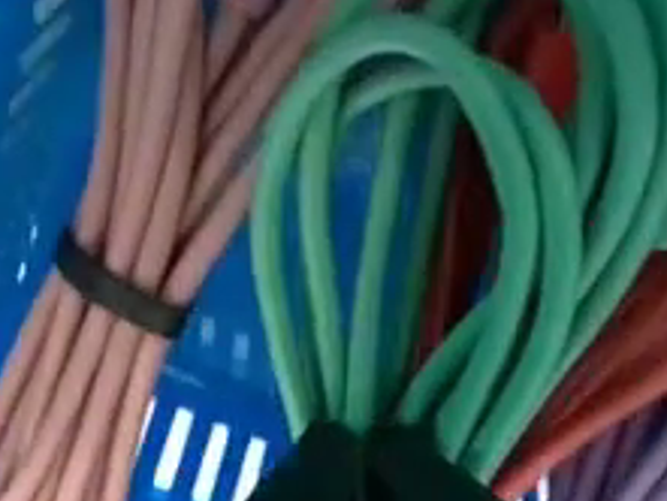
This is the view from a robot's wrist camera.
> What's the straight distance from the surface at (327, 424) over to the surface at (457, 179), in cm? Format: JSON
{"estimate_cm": 3.3}
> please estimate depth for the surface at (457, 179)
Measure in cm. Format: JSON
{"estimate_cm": 11.6}
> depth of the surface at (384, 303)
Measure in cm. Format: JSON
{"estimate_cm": 11.5}
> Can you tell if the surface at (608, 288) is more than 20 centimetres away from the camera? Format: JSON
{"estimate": false}
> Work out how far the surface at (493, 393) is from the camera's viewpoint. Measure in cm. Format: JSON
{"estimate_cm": 10.7}
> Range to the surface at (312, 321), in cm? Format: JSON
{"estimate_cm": 11.1}
